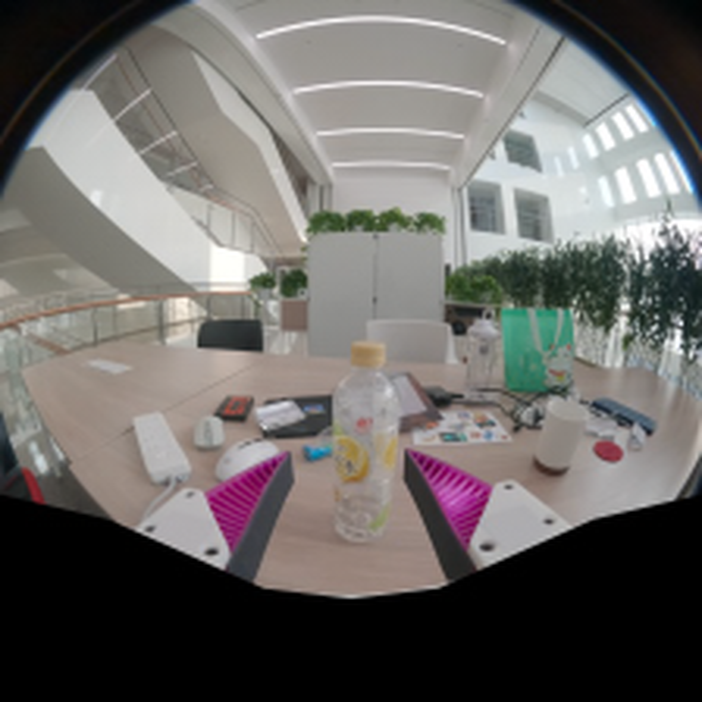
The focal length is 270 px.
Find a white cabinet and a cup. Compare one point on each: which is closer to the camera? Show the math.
White cabinet: at (377, 289), depth ≈ 309.7 cm
Cup: at (556, 449), depth ≈ 32.1 cm
Depths: 32.1 < 309.7
Answer: cup
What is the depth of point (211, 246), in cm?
405.8
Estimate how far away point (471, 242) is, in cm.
686.8
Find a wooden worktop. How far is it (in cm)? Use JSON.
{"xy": [346, 540], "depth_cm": 25.9}
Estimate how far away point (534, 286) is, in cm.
359.5
